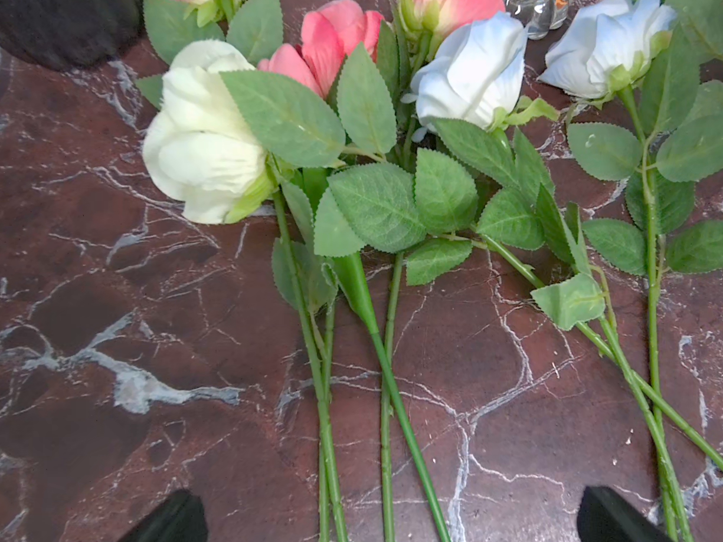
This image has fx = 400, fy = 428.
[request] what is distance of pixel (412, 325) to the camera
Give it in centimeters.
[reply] It's roughly 24.3 cm from the lens.
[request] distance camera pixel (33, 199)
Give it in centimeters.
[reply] About 24.8 cm from the camera.
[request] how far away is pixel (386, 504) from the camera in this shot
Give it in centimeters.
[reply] 21.7 cm or so.
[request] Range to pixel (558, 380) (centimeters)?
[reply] Somewhere near 24.0 cm.
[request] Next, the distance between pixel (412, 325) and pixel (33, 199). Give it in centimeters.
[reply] About 23.4 cm apart.
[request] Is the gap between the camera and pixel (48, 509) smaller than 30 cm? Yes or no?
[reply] Yes.
